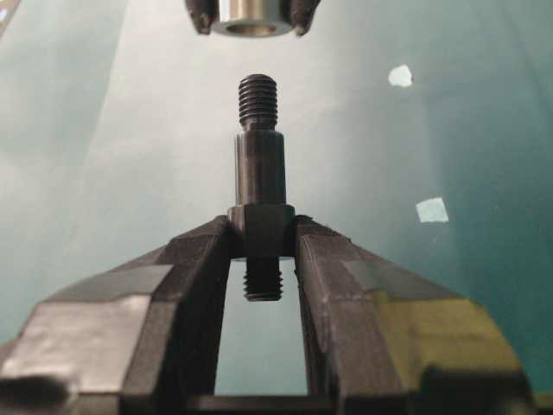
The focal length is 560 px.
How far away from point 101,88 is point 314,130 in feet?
0.486

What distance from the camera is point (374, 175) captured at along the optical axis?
9.84 inches

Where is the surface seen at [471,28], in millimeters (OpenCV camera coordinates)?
(101, -96, 286)

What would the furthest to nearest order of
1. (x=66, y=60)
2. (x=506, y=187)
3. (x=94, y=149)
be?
(x=66, y=60), (x=94, y=149), (x=506, y=187)

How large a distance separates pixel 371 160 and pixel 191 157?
93 millimetres

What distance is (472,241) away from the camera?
217 millimetres

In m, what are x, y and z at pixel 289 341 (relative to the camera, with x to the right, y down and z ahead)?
(0.006, 0.048, 0.215)

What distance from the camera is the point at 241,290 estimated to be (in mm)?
235

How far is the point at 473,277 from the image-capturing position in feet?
0.685

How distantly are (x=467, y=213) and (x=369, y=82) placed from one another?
9.3cm

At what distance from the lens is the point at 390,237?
0.228 meters

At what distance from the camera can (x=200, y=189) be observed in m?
0.273

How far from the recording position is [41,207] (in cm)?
30.0

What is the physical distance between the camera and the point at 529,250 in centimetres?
20.8

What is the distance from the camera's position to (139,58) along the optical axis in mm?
353

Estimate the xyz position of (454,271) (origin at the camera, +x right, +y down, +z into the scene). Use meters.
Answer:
(0.069, 0.021, 0.212)

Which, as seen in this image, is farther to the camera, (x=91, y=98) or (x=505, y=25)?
(x=91, y=98)

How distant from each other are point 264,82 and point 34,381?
0.371ft

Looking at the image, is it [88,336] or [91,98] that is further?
[91,98]

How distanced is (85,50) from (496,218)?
28.7 centimetres

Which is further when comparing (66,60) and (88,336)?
(66,60)

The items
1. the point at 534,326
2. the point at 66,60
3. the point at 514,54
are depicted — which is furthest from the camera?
the point at 66,60

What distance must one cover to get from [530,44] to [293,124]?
0.392 feet
